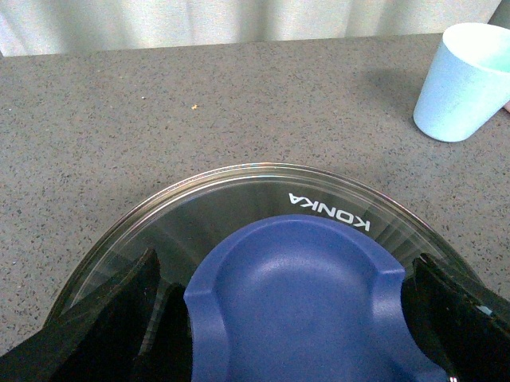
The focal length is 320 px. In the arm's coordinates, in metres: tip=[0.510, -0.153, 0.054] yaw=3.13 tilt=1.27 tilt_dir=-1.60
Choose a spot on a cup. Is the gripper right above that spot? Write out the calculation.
Cup: at (466, 80)
Where the gripper would land: (282, 262)
Gap right in the image ≈ 0.159 m
Gap up in the image ≈ 0.181 m
Image right, in the arm's axes = (cos(yaw), sin(yaw)) = (cos(3.13), sin(3.13)) = (-1.000, 0.012)
Image up, in the arm's axes = (-sin(yaw), cos(yaw)) = (-0.012, -1.000)
Move = gap right × image right + gap up × image up = 0.159 × (-1.000, 0.012) + 0.181 × (-0.012, -1.000) = (-0.161, -0.179) m
Goal = tip + move = (0.510, -0.153) + (-0.161, -0.179) = (0.349, -0.332) m
Length of the move = √((-0.161)² + (-0.179)²) = 0.241 m
Lined up (within 0.02 m)? 0.241 ≥ 0.02, so no
